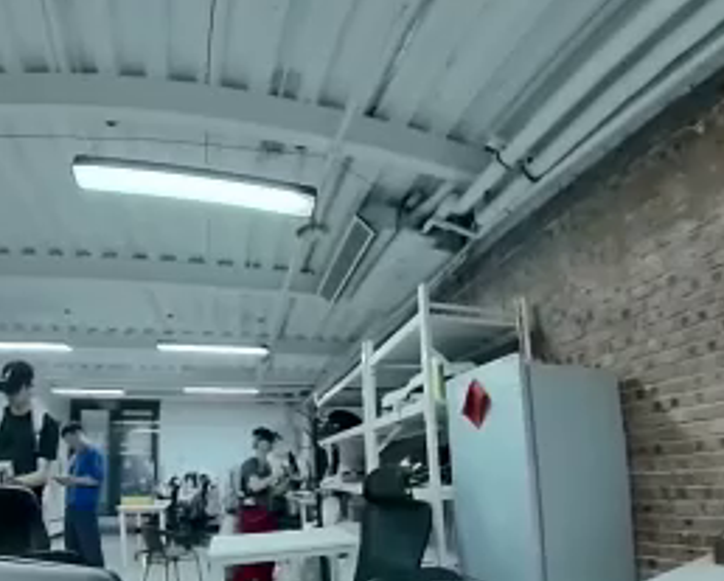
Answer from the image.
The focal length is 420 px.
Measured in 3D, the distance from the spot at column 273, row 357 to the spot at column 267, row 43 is 3.6 meters.
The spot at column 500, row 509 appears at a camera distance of 1.3 meters.
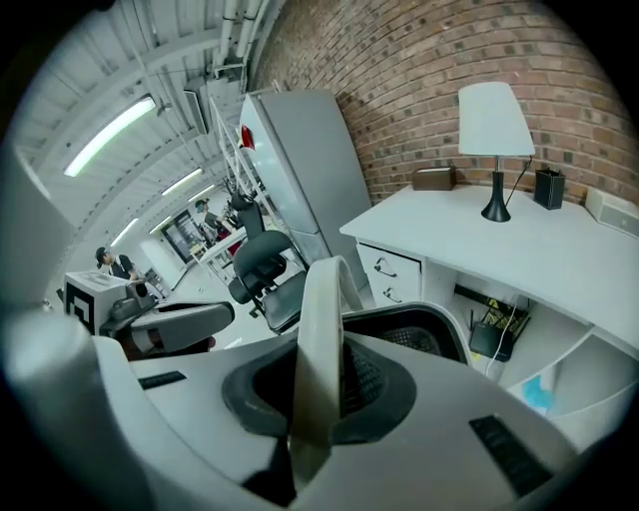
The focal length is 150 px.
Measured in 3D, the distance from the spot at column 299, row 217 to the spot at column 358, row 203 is 0.4 meters.
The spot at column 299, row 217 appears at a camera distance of 0.9 meters.
